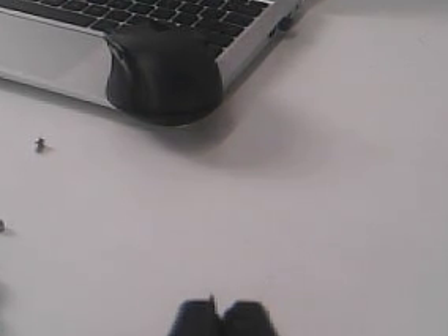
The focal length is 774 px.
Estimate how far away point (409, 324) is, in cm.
34.4
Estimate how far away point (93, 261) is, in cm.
36.9
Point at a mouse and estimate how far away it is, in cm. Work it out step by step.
Pixel: (163, 74)
Endpoints: (109, 74), (219, 74)
Span in pixels = 219 − 109 = 110 px
Real span ≈ 6.5 cm
Distance = focal length × real span ÷ span in pixels = 774 × 6.5 ÷ 110 = 45.7 cm
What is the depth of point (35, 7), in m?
0.578
